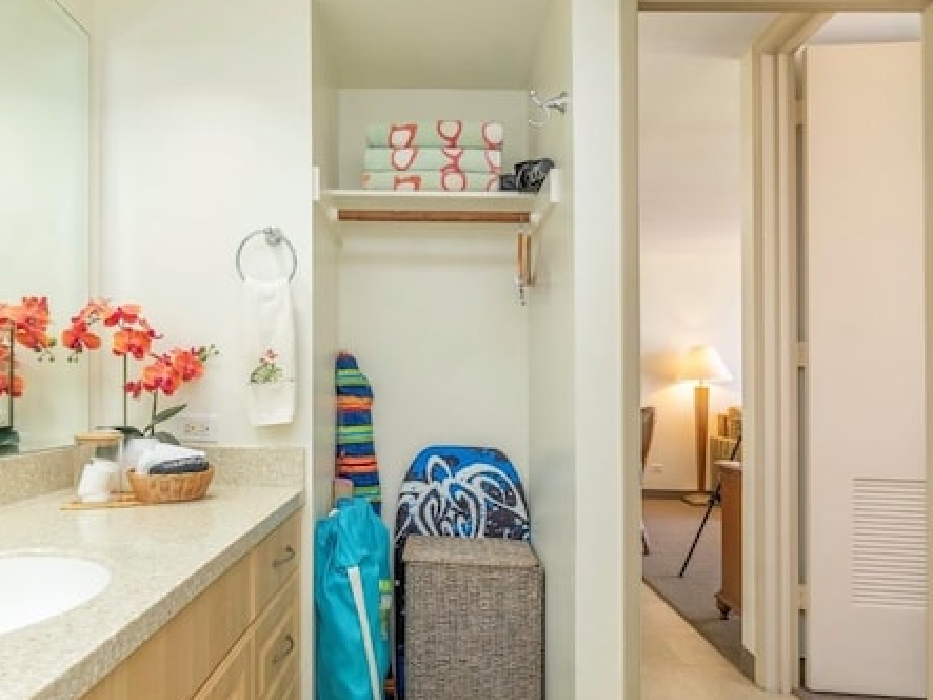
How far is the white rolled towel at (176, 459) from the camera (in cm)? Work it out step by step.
Opposite edges: (136, 462), (209, 462)
Actual span ≈ 18.6 cm
Span in pixels = 209 - 136 = 73 px
Focal length ≈ 580 px
Distance = focal length × actual span / span in pixels = 580 × 18.6 / 73 = 147.8 cm
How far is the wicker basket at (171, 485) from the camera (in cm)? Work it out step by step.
Opposite edges: (130, 488), (211, 483)
Actual span ≈ 20.5 cm
Span in pixels = √((211 - 130)² + (488 - 483)²) = 81 px
Distance = focal length × actual span / span in pixels = 580 × 20.5 / 81 = 146.8 cm
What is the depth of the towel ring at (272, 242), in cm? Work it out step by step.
Opposite edges: (233, 255), (297, 255)
Actual span ≈ 19.4 cm
Span in pixels = 297 - 233 = 64 px
Distance = focal length × actual span / span in pixels = 580 × 19.4 / 64 = 175.8 cm
